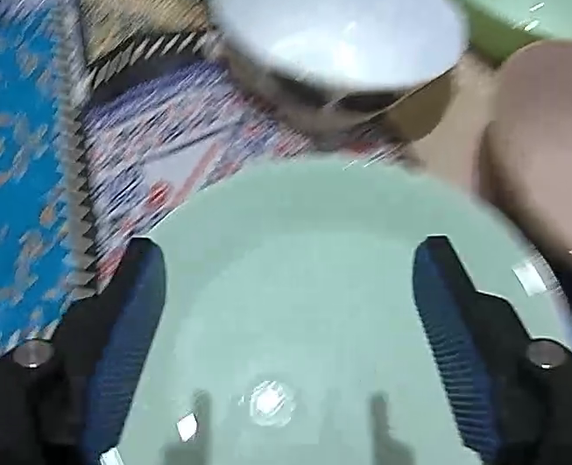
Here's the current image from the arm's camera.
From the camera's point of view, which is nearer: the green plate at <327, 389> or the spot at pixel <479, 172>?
The green plate at <327, 389>.
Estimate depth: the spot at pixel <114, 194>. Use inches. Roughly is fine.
11 in.
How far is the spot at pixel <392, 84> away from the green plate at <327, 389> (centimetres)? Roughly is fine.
14 cm.
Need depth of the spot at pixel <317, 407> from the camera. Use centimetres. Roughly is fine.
21 cm.
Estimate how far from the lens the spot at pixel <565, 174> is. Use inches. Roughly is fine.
11 in.
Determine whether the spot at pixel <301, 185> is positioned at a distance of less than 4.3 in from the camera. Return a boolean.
False
